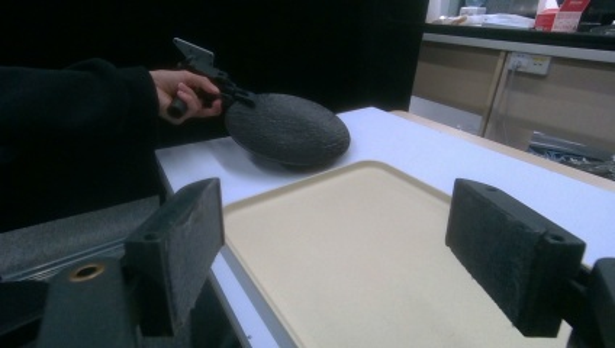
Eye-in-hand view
Input: Camera distance of the plate at (286, 129)? Give it in inches.
Output: 20.2
Input: What is the depth value of the tray at (377, 247)? Give it in inches.
Output: 12.7
Input: Tell me the distance from the viewpoint to pixel (95, 115). Give it in inches.
Output: 15.9
Input: the depth at pixel (327, 200)? Give it in inches.
Output: 15.7
Input: Along the viewing direction, how far away is pixel (570, 151)? Give it in inches.
Output: 51.5
Input: what's the real distance the tray at (377, 247) to the plate at (286, 129)
Give it in inches.
Output: 10.3
Input: distance camera pixel (504, 128)
Give it in inches.
Output: 47.2
